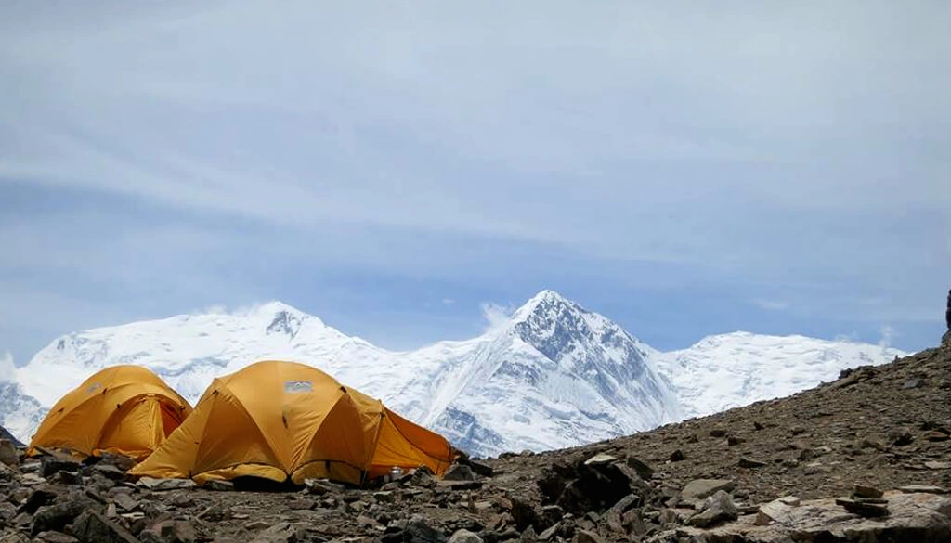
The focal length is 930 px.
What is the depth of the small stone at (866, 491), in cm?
1125.8
